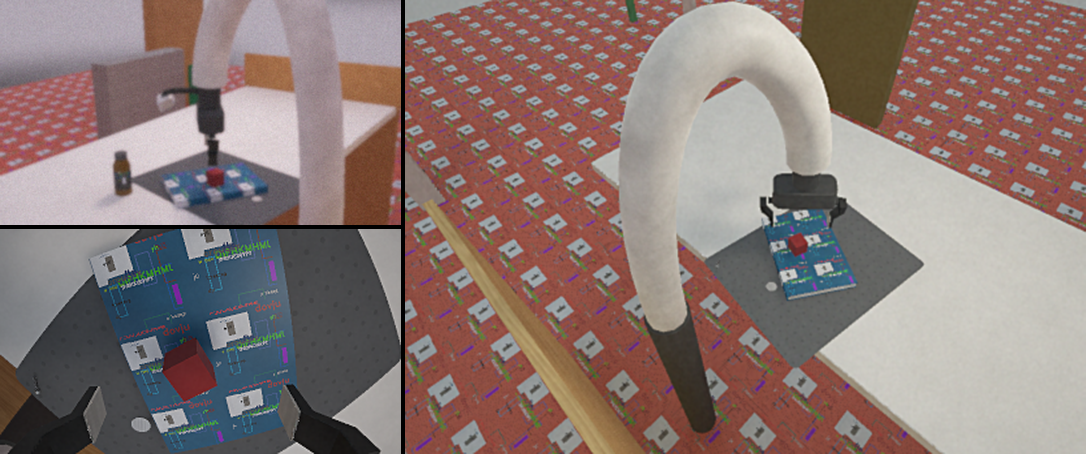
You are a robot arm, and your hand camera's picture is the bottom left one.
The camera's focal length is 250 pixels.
Image-frame vertical shift to point the fingers at the coin = down
Image-frame vertical shift to point the fingers at the book = up
finger-to-block gap (cm) = 4.2
fingers to the book forward along the tool axis (cm) = 7.4
L/R of the coin w.r.t. gripper = left
the coin distance along gripper axis (cm) = 8.7
